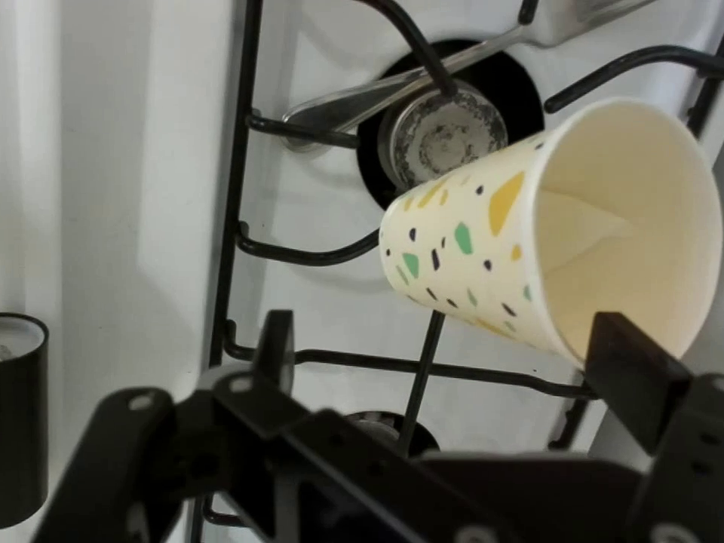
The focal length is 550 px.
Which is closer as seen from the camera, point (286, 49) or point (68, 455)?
point (286, 49)

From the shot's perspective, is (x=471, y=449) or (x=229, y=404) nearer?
(x=229, y=404)

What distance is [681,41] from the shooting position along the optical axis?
11.41 inches

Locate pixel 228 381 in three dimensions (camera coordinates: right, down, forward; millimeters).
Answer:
(-28, 23, 114)

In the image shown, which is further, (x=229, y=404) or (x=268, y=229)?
(x=268, y=229)

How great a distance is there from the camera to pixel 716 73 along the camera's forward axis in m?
0.253

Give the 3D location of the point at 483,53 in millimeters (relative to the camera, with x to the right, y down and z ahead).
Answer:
(59, -107, 276)

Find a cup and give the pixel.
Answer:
(519, 242)

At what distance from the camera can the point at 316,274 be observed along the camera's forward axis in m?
0.324

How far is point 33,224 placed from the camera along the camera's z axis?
0.229m

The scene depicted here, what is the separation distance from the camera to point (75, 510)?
0.079 metres

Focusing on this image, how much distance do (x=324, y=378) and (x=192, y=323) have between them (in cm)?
8.4

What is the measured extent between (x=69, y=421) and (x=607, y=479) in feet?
1.015

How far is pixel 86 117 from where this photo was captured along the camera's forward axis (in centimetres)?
24.6

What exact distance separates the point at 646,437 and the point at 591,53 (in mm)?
223

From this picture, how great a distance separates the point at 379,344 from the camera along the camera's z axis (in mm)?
348

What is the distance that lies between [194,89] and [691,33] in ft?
0.815

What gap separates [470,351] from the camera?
32.8cm
